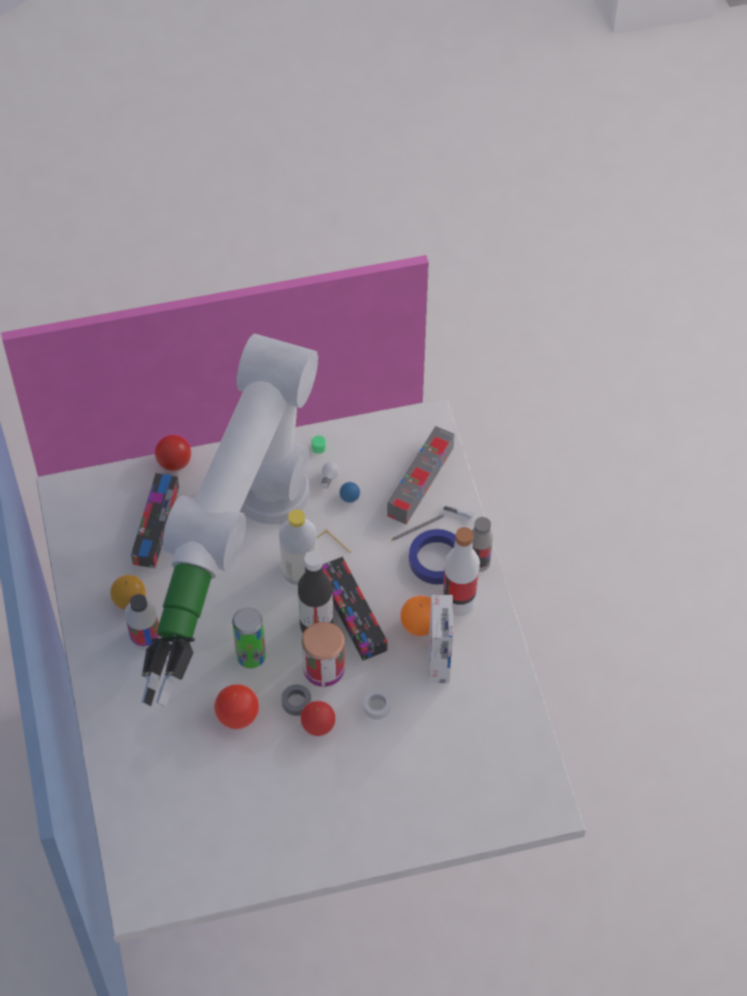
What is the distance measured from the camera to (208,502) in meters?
3.264

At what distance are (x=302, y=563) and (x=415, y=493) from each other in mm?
265

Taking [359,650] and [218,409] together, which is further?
[218,409]

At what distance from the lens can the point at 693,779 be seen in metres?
4.231

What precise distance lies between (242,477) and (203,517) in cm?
10.0

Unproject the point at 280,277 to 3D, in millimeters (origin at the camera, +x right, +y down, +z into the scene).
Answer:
(-245, -581, 5015)

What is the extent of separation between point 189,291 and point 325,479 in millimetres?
1563

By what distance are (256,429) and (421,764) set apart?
0.645 m

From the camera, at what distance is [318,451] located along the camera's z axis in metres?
3.617

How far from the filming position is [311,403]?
3.958m

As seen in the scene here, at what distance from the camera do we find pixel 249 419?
328.9 cm

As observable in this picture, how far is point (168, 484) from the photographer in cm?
353.9

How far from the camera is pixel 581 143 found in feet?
17.322

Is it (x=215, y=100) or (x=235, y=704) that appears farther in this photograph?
(x=215, y=100)

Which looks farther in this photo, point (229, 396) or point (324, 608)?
point (229, 396)

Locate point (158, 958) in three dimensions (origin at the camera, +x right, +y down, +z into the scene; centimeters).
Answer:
(-45.4, 97.0, 400.4)

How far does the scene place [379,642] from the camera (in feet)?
11.011
